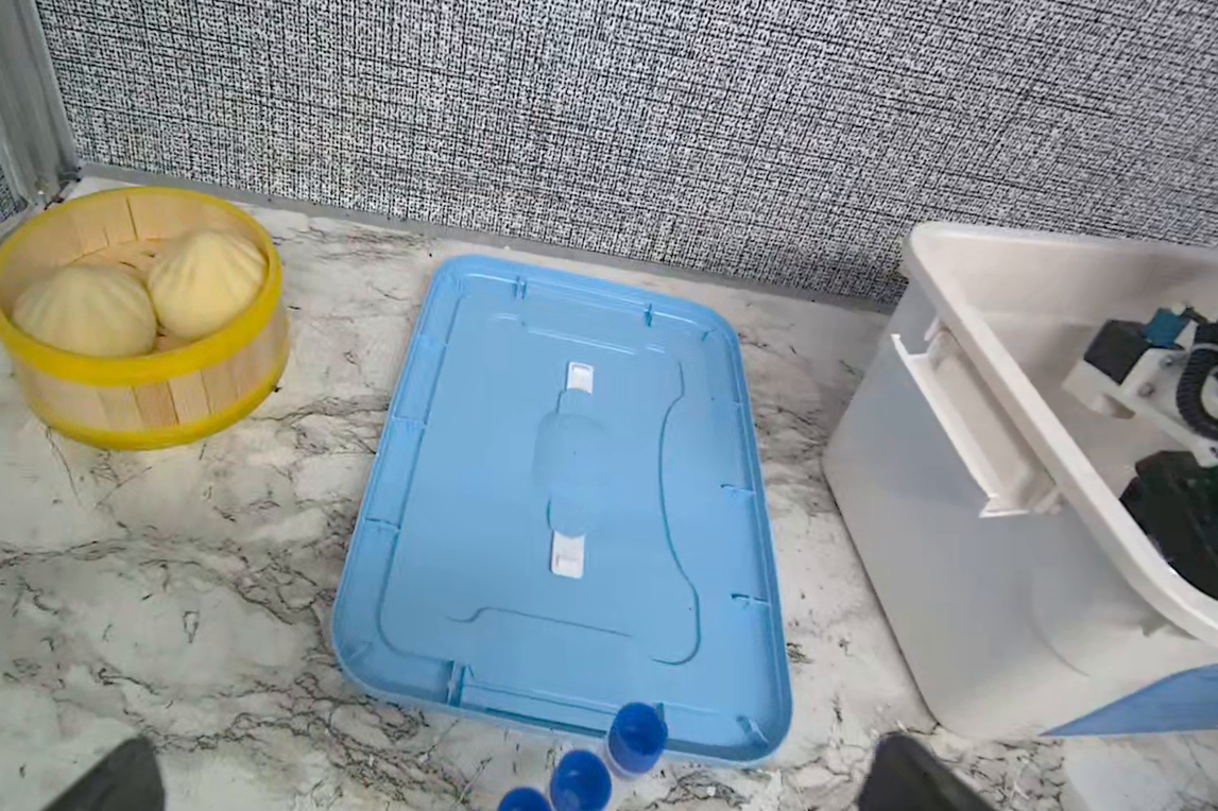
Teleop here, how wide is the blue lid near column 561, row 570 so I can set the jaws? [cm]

Maybe 25 centimetres.

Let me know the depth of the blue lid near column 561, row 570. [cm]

The camera is 41 centimetres from the blue lid near column 561, row 570.

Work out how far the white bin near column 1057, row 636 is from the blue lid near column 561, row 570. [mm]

Estimated: 232 millimetres.

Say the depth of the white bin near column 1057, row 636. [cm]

Close to 31 centimetres.

